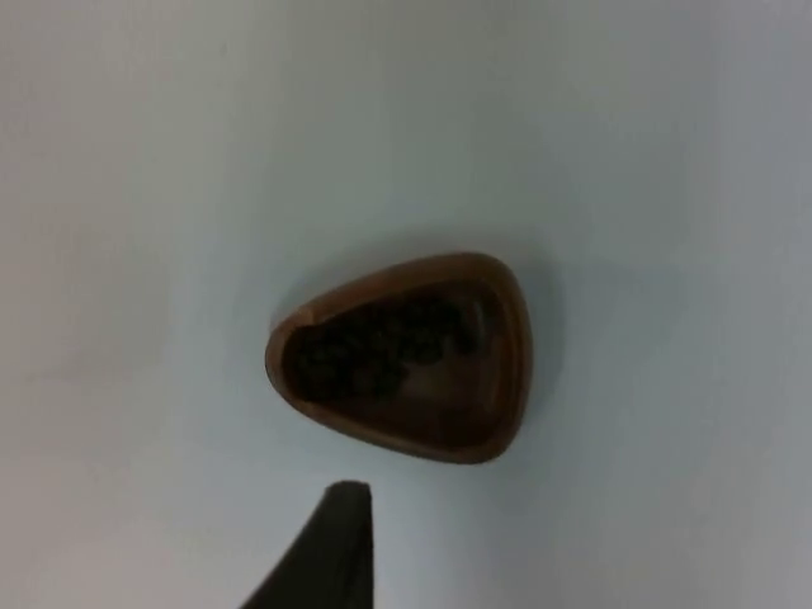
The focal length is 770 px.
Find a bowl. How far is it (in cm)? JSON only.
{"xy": [407, 360], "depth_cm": 29.6}
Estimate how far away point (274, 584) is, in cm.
8.7
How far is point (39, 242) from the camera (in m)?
0.290
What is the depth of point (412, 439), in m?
0.286
